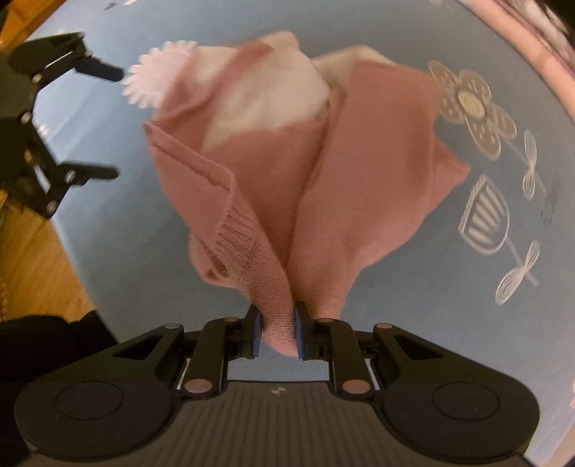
Of the two, the spot at x=479, y=122 and the spot at x=325, y=393, the one nearest the camera is the spot at x=325, y=393.
In this image, the depth of the spot at x=253, y=82 is roughly 24.3 centimeters.
The camera depth at the spot at x=137, y=114 is 32.4 centimeters.
The camera's distance to the spot at x=274, y=372 comes out to 27.9 centimeters.
The z-distance from the camera to the spot at x=400, y=315 is 27.4 centimeters.
The spot at x=500, y=235 lies at roughly 27.4 centimeters from the camera.
